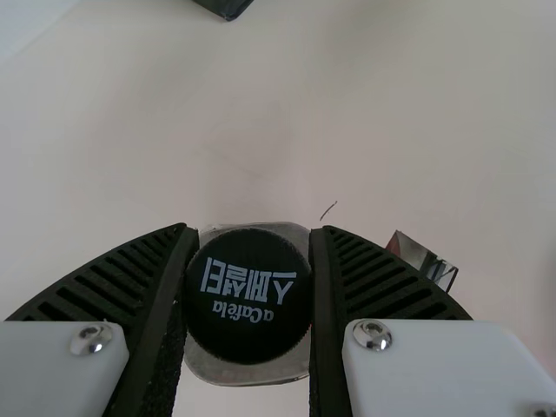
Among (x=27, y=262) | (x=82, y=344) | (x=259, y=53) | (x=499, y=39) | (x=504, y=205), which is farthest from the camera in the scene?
(x=499, y=39)

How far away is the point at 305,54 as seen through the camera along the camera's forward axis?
33.4 cm

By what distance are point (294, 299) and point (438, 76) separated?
326 millimetres

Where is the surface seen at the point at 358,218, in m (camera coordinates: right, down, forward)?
(0.067, 0.013, 0.284)

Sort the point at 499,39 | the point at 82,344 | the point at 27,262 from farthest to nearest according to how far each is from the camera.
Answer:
the point at 499,39
the point at 27,262
the point at 82,344

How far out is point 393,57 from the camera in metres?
0.342

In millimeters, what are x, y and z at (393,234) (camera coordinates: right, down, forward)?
(96, 26, 282)

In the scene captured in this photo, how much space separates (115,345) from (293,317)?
0.048 metres

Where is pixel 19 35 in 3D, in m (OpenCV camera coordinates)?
(-0.234, -0.152, 0.305)

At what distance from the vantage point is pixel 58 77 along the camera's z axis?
0.305 meters

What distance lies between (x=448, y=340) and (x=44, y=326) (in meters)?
0.082

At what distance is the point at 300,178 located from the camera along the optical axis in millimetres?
292

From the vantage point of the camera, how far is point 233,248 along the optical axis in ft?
0.330

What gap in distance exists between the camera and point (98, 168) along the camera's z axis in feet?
0.920

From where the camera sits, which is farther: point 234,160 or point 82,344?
point 234,160

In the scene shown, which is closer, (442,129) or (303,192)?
(303,192)

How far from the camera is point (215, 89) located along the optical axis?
31.3 cm

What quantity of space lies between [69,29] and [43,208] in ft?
0.592

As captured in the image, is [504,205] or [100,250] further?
[504,205]

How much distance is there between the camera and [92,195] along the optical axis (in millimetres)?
273

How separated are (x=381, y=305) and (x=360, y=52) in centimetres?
31.8

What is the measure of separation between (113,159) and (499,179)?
34.2 centimetres

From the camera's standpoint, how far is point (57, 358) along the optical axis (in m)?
0.062
